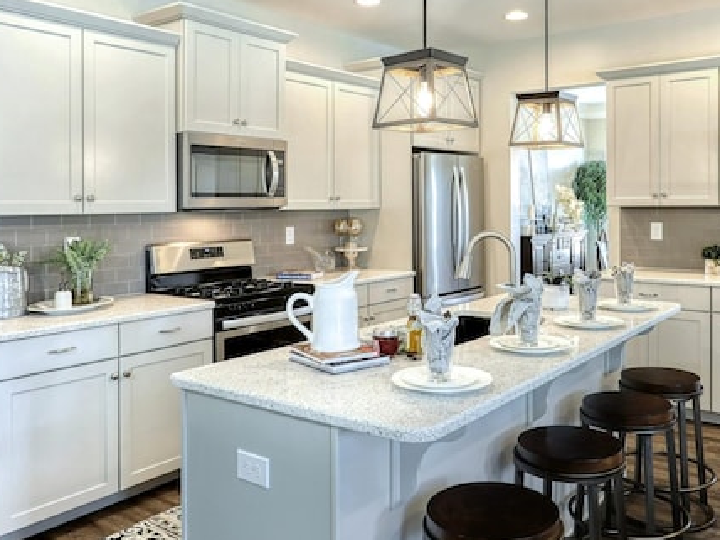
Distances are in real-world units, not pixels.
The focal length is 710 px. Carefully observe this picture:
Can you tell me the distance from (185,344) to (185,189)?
0.89 metres

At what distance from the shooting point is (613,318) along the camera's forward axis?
9.93 ft

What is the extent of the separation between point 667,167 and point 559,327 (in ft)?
8.03

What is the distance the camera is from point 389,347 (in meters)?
2.37

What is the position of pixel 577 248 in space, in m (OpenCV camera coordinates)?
(2.74, -0.27, 8.78)

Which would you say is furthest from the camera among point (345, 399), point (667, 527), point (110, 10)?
point (110, 10)

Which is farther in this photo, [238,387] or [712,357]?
[712,357]

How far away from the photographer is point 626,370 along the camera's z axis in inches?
123

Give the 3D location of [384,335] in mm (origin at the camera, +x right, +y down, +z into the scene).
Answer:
(84, 222, 2389)

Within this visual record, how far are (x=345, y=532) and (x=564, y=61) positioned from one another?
4584mm

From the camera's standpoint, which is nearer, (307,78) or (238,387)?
(238,387)

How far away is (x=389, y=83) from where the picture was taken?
8.17 ft

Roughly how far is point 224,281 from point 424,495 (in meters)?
2.63

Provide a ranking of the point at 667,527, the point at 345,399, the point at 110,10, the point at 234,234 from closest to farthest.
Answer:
the point at 345,399, the point at 667,527, the point at 110,10, the point at 234,234

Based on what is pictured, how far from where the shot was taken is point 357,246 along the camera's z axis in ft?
17.9

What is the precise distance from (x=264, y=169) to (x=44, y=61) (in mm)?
1356

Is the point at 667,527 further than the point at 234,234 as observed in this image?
No

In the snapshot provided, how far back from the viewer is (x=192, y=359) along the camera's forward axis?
3.63 meters

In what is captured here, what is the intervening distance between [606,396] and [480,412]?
116 cm

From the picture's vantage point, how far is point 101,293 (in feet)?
12.9

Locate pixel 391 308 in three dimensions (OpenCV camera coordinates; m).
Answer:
(0.22, 0.27, 4.97)

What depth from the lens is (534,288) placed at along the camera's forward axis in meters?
2.41

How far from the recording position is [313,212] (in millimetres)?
5218
